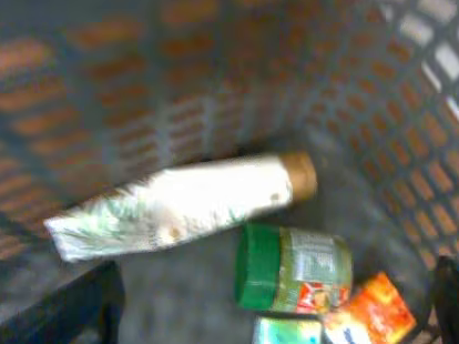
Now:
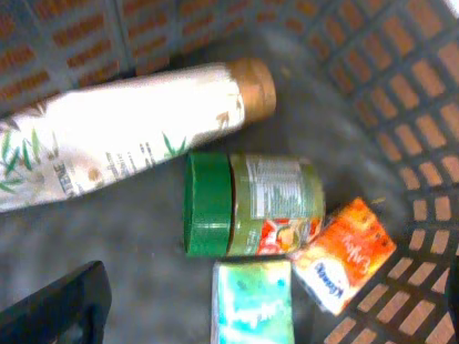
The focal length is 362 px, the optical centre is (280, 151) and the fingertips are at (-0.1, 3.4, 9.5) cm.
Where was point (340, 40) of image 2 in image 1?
[370, 141]
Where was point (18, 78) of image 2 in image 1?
[140, 160]
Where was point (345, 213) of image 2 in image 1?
[370, 286]
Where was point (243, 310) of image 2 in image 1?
out of view
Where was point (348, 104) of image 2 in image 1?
[376, 192]
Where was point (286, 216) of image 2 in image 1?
[320, 281]
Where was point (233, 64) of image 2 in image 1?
[285, 156]
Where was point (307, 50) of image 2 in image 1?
[342, 147]
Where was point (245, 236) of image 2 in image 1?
[286, 294]
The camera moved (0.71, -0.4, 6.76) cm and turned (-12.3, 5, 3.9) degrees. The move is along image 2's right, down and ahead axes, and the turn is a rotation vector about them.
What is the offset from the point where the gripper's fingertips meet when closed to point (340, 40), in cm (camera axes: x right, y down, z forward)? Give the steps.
Same point in image 1: (370, 141)
Lens distortion: small
Without the rotation = (370, 141) rotated by (12.3, -5, -3.9) degrees = (336, 57)
Disparity in y = 57 - 40 = 17 px
Pixels from centre = 57 - 151 = -94 px
Depth = (focal length * move down - pixels from centre * move ahead) / disparity = (362 * (-0.4) - (-94) * 6.76) / 17 = (-144.8 - (-635.44)) / 17 = 490.64 / 17 = 28.9 cm
Right of the camera = (x - centre x) * depth / focal length = (340 - 280) * 28.9 / 362 = 4.8 cm
Down from the camera = (y - centre y) * depth / focal length = (40 - 151) * 28.9 / 362 = -8.9 cm
From the fingertips = (right, down, depth) - fingertips = (4.8, -8.9, 28.9) - (-0.1, 3.4, 9.5) = (4.9, -12.3, 19.4) cm
If I closed now, would that point be between the fingertips? no
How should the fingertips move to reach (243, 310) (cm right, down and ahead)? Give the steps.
Same point in image 1: out of view, so can't triangulate
Estimated depth ≈ 23.2 cm
Right of the camera = (x - centre x) * depth / focal length = (243 - 280) * 23.2 / 362 = -2.4 cm
Down from the camera = (y - centre y) * depth / focal length = (310 - 151) * 23.2 / 362 = 10.2 cm
From the fingertips = (right, down, depth) - fingertips = (-2.4, 10.2, 23.2) - (-0.1, 3.4, 9.5) = (-2.3, 6.8, 13.7) cm
If I closed now, would that point be between the fingertips? no
